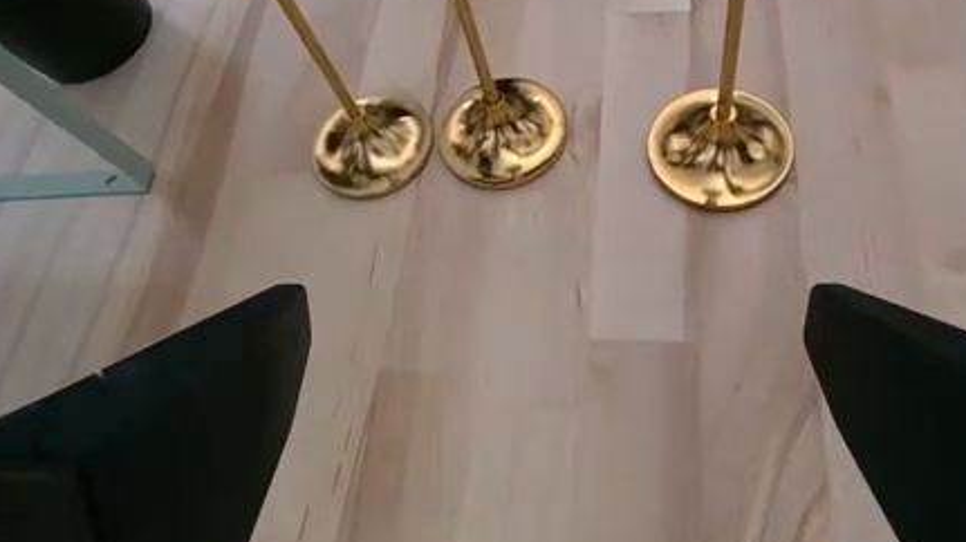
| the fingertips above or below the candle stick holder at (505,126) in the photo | below |
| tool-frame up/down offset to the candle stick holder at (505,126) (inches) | down by 1.4 |
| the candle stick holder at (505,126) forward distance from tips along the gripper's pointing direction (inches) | 10.2 |
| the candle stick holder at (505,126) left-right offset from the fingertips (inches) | left by 0.3 |
